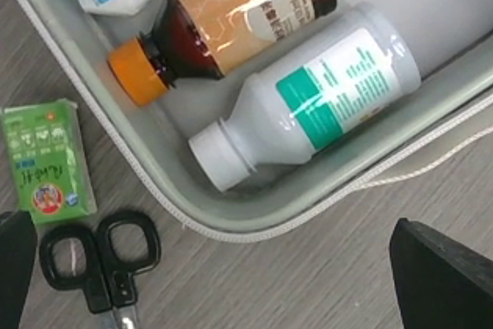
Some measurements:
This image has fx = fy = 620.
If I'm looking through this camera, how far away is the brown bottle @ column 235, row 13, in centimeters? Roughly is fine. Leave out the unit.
25
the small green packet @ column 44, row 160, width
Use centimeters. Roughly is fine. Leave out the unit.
4
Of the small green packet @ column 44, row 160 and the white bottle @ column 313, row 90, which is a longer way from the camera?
small green packet
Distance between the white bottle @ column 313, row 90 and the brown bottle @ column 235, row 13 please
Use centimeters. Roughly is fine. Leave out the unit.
5
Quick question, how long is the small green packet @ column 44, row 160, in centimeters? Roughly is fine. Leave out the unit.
6
